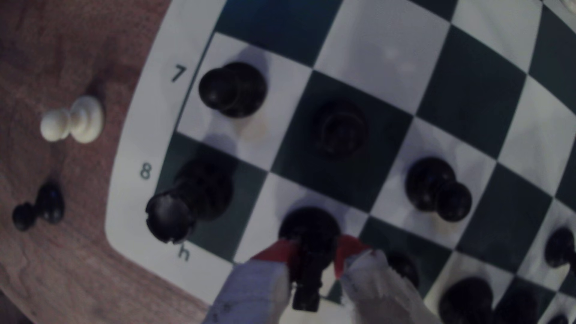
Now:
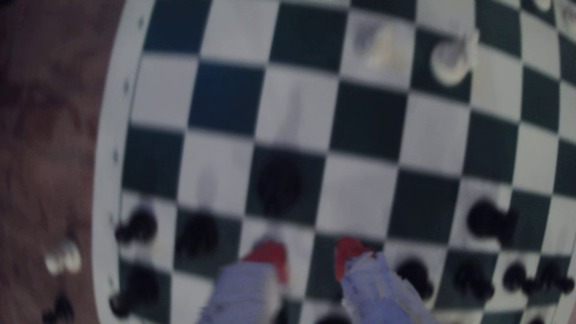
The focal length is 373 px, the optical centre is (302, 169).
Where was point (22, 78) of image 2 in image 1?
out of view
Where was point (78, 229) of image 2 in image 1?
[110, 84]
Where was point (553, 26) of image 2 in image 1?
out of view
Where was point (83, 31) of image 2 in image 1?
out of view
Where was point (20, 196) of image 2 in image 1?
[35, 33]
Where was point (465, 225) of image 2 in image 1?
out of view
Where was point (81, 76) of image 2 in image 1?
out of view
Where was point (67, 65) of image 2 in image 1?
out of view
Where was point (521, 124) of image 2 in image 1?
out of view
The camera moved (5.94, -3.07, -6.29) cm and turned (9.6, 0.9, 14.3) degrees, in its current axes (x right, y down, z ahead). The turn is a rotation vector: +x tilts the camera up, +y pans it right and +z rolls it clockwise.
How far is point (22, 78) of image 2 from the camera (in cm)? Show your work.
Same point in image 1: out of view, so can't triangulate
Depth by eye ≈ 17.8 cm
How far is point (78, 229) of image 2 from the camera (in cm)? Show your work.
Same point in image 1: (110, 84)
Lens distortion: too large to triangulate
Depth by eye ≈ 18.4 cm
